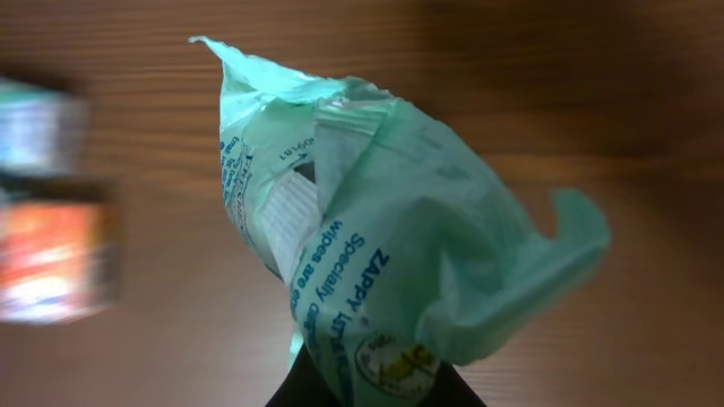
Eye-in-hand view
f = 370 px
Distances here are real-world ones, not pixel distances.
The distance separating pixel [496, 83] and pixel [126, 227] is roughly 27.3 centimetres.
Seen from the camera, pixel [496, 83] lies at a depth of 23.5 centimetres.
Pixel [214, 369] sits 25.5 centimetres from the camera.
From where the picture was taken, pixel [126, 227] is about 26.1 centimetres away.
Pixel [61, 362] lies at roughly 26.7 centimetres from the camera.
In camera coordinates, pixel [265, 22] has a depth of 25.0 centimetres.
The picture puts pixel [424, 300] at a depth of 6.2 centimetres.
